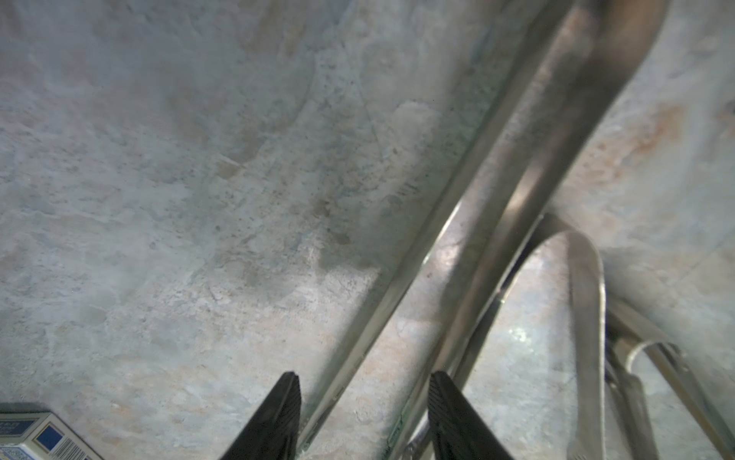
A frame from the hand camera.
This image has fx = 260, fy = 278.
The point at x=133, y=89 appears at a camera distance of 8.5 centimeters.
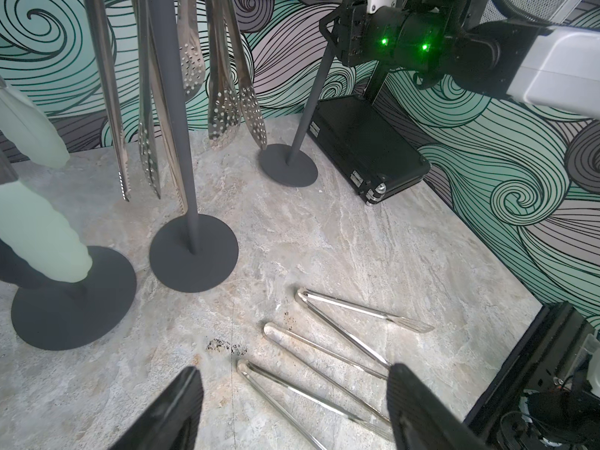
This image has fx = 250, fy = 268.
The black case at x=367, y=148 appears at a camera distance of 61.0 centimeters.
